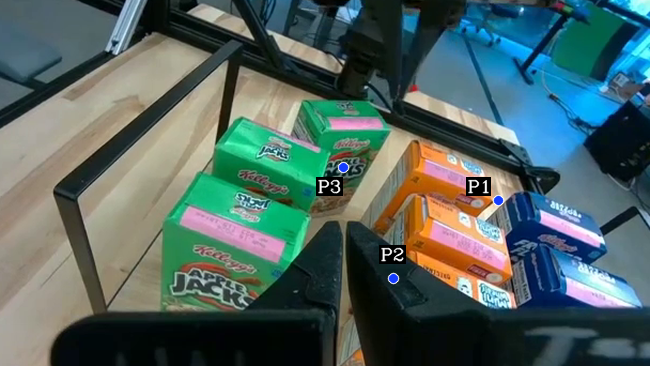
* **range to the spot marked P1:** 23.3 inches
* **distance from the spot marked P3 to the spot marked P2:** 10.1 inches
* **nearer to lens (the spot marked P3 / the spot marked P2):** The spot marked P2
